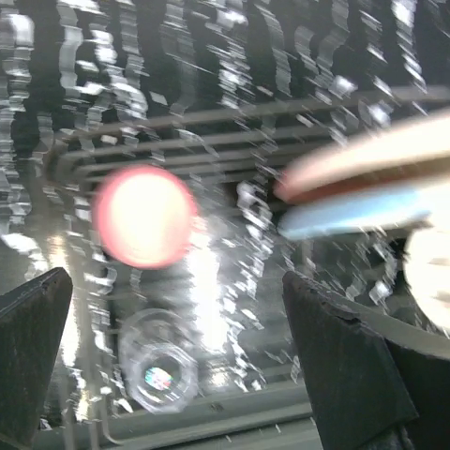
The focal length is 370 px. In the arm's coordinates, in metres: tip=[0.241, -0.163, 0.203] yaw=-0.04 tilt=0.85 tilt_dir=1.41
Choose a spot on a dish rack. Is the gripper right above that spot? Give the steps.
Dish rack: at (229, 154)
Where the gripper would land: (164, 259)
Offset right in the picture: about 0.073 m
Offset up in the picture: about 0.086 m
Picture right, in the arm's axes = (cos(yaw), sin(yaw)) = (cos(-0.04), sin(-0.04)) = (0.999, -0.040)
Picture up, in the arm's axes = (-sin(yaw), cos(yaw)) = (0.040, 0.999)
Move = offset right * picture right + offset up * picture up = 0.073 * (0.999, -0.040) + 0.086 * (0.040, 0.999) = (0.076, 0.083) m
Goal = tip + move = (0.241, -0.163) + (0.076, 0.083) = (0.317, -0.080) m
Distance to move = sqrt(0.076^2 + 0.083^2) = 0.113 m
Lined up (within 0.02 m)? 0.113 >= 0.02, so no
